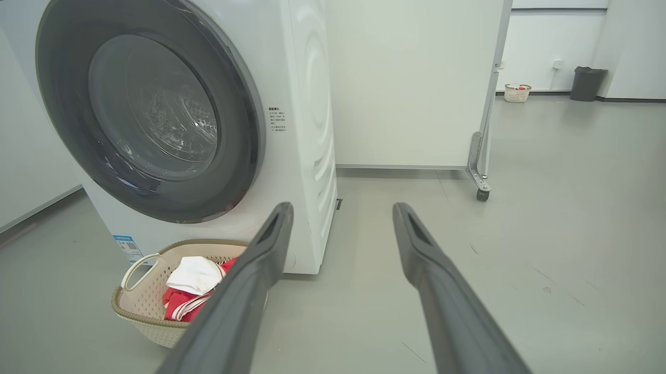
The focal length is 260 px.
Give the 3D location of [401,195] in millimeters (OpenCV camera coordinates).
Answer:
(297, -57, 1102)

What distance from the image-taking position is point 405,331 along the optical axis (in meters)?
0.581

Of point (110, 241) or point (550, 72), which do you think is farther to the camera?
point (550, 72)

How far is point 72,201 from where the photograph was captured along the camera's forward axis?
1.287m

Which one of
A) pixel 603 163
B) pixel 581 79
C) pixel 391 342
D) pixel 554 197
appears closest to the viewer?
pixel 391 342

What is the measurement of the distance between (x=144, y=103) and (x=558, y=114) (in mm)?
2638

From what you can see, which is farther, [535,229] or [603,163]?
[603,163]

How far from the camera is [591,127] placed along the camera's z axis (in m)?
1.637

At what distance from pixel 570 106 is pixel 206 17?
292.7 centimetres

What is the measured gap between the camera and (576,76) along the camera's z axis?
2290 mm

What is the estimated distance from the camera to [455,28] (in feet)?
2.842

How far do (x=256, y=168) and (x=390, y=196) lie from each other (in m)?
0.730

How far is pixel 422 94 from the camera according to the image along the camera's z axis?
39.51 inches

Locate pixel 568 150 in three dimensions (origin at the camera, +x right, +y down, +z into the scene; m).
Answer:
(1.284, -0.317, 1.343)

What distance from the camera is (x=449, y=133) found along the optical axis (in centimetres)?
106.7

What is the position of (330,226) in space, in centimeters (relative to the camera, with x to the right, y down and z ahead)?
(-0.9, 6.9, 94.5)

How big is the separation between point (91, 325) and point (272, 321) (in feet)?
1.575

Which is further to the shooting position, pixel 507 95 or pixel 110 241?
pixel 507 95

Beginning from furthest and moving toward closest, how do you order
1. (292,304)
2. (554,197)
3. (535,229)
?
(554,197) > (535,229) > (292,304)

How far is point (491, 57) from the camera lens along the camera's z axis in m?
0.892

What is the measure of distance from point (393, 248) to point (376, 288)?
17.7 cm

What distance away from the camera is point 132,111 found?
1.861 feet

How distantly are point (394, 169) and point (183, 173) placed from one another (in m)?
1.011
